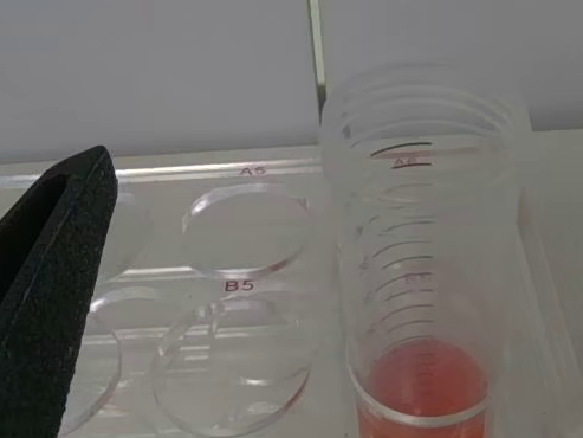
From the viewpoint of this shot, is the surface at (248,313) under 60 cm away?
Yes.
The surface at (203,107) is how far from the camera? [centimeters]
It's about 31.8 cm away.
From where this photo was taken, how far away is the surface at (323,40)? [centimeters]
Depth: 29.7 cm.
What's the range from the camera to the surface at (544,95)? [centimeters]
Approximately 31.1 cm.
For the log: distance between the surface at (544,95) and the surface at (167,250)? [centimeters]
I get 16.7 cm.
Need to know the nearer one: the surface at (82,405) or the surface at (15,101).
The surface at (82,405).
